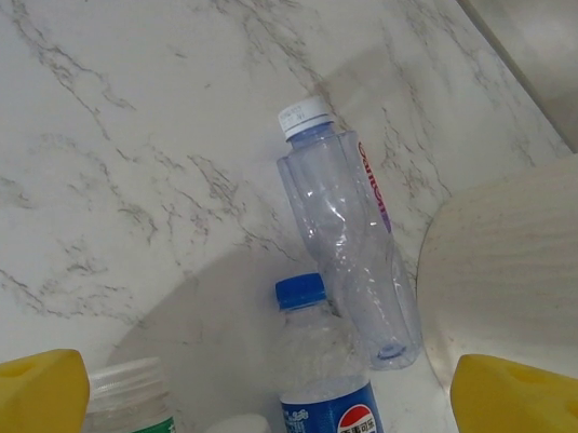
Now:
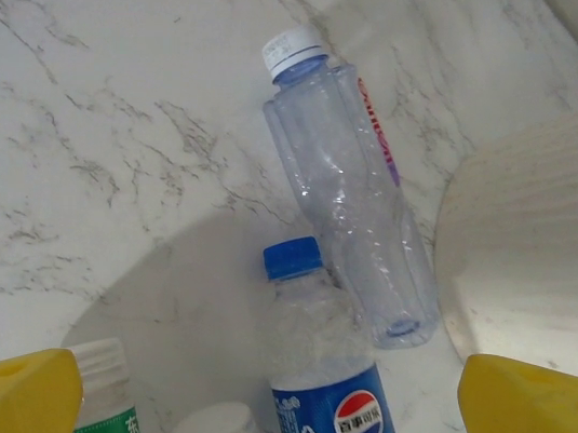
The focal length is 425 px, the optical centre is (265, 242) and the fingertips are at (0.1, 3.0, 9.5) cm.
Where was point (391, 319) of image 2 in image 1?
[382, 344]
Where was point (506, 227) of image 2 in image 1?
[477, 267]
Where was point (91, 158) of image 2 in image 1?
[135, 202]
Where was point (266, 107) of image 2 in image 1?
[279, 161]
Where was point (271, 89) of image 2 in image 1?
[284, 145]
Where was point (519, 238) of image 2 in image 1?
[487, 277]
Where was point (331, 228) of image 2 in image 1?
[333, 266]
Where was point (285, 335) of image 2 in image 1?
[294, 356]
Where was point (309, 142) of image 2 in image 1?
[318, 195]
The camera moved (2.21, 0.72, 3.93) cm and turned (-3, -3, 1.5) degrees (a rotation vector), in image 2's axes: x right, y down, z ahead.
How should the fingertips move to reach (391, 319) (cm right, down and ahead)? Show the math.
Same point in image 1: (382, 344)
Lens distortion: small
With the camera's turn undone = (382, 344) rotated by (3, 3, -1.5) degrees = (407, 319)
Parallax in x = 407 - 391 = 16 px
Pixels from centre = 407 - 265 = 142 px
Depth = (focal length · move right - pixels from centre · move ahead) / parallax = (425 · 2.21 - 142 · 3.93) / 16 = (939.25 - 558.06) / 16 = 381.19 / 16 = 23.8 cm
Right of the camera = (x - centre x) · depth / focal length = (391 - 265) · 23.8 / 425 = 7.1 cm
Down from the camera = (y - centre y) · depth / focal length = (319 - 242) · 23.8 / 425 = 4.3 cm
Offset = (right, down, depth) - fingertips = (7.1, 4.3, 23.8) - (0.1, 3.0, 9.5) = (7.0, 1.3, 14.3) cm
Would closing now pinch that exact spot? no
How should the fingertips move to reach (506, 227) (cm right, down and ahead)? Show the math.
Same point in image 1: (477, 267)
Lens distortion: small
With the camera's turn undone = (477, 267) rotated by (3, 3, -1.5) degrees = (506, 239)
Parallax in y = 239 - 227 = 12 px
Pixels from centre = 239 - 242 = -3 px
Depth = (focal length · move down - pixels from centre · move ahead) / parallax = (425 · 0.72 - (-3) · 3.93) / 12 = (306 - (-11.79)) / 12 = 317.79 / 12 = 26.5 cm
Right of the camera ≈ 15.2 cm
Down from the camera ≈ -0.9 cm
Offset = (right, down, depth) - fingertips = (15.2, -0.9, 26.5) - (0.1, 3.0, 9.5) = (15.1, -3.9, 17.0) cm
Would closing now pinch that exact spot? no
